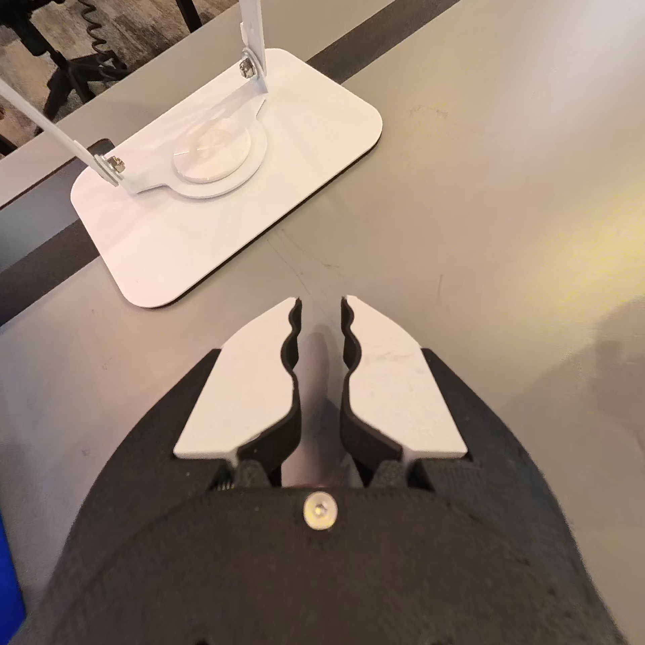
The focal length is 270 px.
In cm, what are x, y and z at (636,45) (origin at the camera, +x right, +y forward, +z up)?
(22.0, 19.0, 19.4)

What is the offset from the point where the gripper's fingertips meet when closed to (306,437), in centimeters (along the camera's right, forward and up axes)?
(-0.8, 0.2, -7.2)

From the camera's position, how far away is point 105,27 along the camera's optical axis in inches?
70.05

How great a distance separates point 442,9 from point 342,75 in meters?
0.106

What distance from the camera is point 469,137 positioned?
0.617ft

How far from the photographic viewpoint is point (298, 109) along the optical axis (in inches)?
8.52

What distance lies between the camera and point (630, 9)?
0.658ft

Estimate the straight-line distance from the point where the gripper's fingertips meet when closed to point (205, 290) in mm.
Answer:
89

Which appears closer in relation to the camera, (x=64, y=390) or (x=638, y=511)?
(x=638, y=511)

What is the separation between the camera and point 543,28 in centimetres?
20.8

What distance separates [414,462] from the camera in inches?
2.42

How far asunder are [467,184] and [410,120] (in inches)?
2.78

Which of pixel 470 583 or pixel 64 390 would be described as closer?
pixel 470 583

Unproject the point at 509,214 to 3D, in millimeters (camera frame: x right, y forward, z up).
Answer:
(114, 166, 66)

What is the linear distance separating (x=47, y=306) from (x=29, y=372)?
1.89 inches

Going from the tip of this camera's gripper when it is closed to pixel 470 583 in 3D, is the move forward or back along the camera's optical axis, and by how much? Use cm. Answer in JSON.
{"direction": "back", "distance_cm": 10.2}

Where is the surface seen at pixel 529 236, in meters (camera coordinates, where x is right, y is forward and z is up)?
(0.122, 0.160, 0.051)

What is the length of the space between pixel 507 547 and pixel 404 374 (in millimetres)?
44

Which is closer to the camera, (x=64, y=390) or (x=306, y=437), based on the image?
(x=306, y=437)

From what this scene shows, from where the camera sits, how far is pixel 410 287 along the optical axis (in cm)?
16.2

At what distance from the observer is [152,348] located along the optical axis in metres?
0.175

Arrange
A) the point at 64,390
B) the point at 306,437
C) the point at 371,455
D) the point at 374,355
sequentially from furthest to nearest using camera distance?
1. the point at 64,390
2. the point at 306,437
3. the point at 374,355
4. the point at 371,455

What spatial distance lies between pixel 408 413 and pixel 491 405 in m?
0.092

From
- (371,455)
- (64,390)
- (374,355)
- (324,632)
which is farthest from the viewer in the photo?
(64,390)

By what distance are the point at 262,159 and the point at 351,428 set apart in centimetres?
20.5

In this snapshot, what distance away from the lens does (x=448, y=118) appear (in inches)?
7.72

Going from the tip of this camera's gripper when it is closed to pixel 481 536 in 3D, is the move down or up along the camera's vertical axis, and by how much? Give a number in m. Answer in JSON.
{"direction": "down", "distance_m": 0.047}
